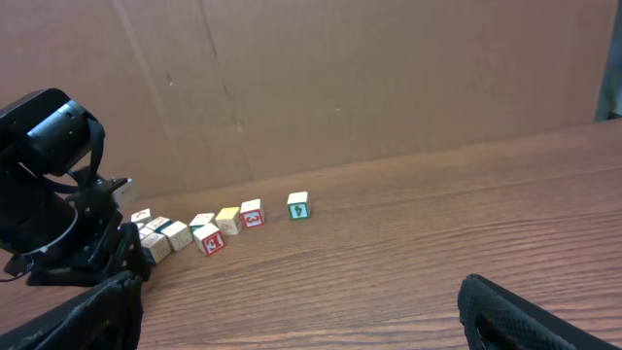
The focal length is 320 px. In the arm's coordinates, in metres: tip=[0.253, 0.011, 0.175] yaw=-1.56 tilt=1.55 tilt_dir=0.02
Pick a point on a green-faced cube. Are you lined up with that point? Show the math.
Green-faced cube: pixel (298, 209)
Spot straight below the gripper: below the image
Error right in the image ≈ -0.052 m
Error up in the image ≈ 0.336 m
Image right, in the arm's axes = (cos(yaw), sin(yaw)) = (cos(-1.56), sin(-1.56)) = (0.011, -1.000)
Image up, in the arm's axes = (-sin(yaw), cos(yaw)) = (1.000, 0.011)
Move = error right · image right + error up · image up = -0.052 · (0.011, -1.000) + 0.336 · (1.000, 0.011) = (0.335, 0.056) m
New position = tip + move = (0.253, 0.011) + (0.335, 0.056) = (0.588, 0.067) m
Distance to move = √(0.335² + 0.056²) = 0.340 m
Lined up (within 0.02 m)? 0.340 ≥ 0.02, so no
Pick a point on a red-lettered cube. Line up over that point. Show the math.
Red-lettered cube: pixel (208, 234)
Spot straight below the gripper: below the image
Error right in the image ≈ -0.176 m
Error up in the image ≈ 0.286 m
Image right, in the arm's axes = (cos(yaw), sin(yaw)) = (cos(-1.56), sin(-1.56)) = (0.011, -1.000)
Image up, in the arm's axes = (-sin(yaw), cos(yaw)) = (1.000, 0.011)
Move = error right · image right + error up · image up = -0.176 · (0.011, -1.000) + 0.286 · (1.000, 0.011) = (0.284, 0.179) m
New position = tip + move = (0.253, 0.011) + (0.284, 0.179) = (0.537, 0.190) m
Distance to move = √(0.284² + 0.179²) = 0.336 m
Lined up before the move (within 0.02 m)? 0.336 ≥ 0.02, so no
